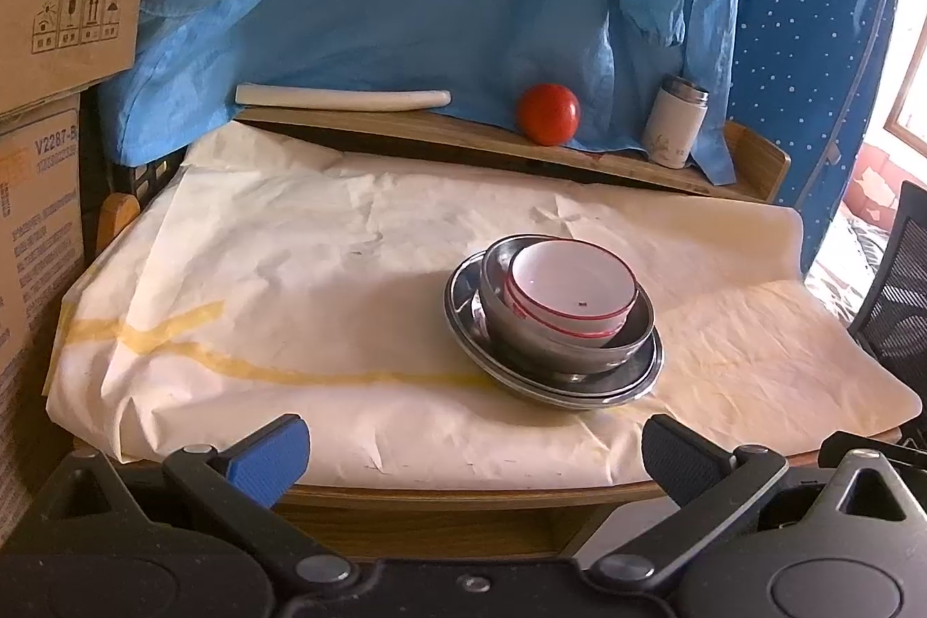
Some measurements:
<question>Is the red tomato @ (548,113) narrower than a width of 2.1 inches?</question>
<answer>no</answer>
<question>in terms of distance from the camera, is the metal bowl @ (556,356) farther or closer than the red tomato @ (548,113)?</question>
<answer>closer</answer>
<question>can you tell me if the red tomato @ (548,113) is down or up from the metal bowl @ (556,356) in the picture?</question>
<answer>up</answer>
